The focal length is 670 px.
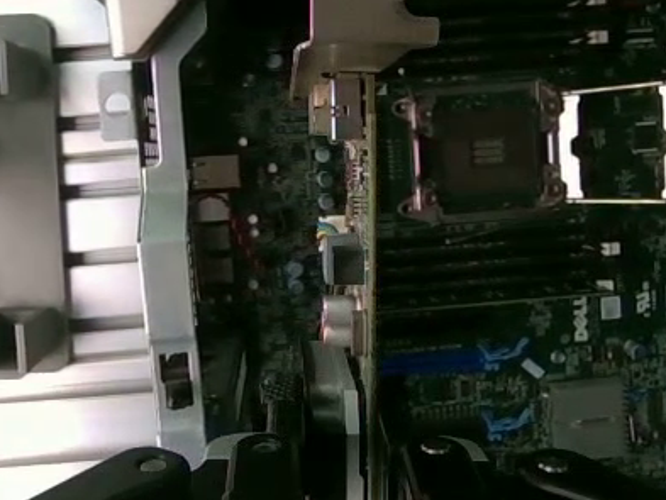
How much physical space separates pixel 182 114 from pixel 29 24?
0.630 ft

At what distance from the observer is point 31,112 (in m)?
0.37

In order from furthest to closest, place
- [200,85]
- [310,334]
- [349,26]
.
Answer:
[310,334], [200,85], [349,26]

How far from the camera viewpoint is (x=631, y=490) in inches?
3.89

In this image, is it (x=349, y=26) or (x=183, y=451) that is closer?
(x=349, y=26)

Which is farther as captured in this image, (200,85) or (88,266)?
(88,266)

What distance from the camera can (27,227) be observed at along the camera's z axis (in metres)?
0.38

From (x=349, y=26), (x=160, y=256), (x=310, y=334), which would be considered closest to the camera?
(x=349, y=26)

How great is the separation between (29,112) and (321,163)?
0.17 metres

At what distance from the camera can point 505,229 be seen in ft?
1.25

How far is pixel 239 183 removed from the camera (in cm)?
36.7

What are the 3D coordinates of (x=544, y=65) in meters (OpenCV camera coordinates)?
(0.118, -0.103, 0.369)

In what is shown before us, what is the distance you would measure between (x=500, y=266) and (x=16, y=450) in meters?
0.31

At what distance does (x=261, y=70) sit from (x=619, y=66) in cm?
20.0

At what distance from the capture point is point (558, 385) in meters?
0.40

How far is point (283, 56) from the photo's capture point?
1.177 feet

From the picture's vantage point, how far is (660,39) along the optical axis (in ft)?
1.23

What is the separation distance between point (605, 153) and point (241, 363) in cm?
23.3

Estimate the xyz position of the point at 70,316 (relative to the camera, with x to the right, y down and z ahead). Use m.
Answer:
(-0.156, 0.039, 0.391)

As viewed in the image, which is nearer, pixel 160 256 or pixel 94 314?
pixel 160 256

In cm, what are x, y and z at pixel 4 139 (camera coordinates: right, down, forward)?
(-19.0, -6.3, 37.1)

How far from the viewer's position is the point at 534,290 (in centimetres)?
38.4

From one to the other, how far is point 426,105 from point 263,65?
92 millimetres
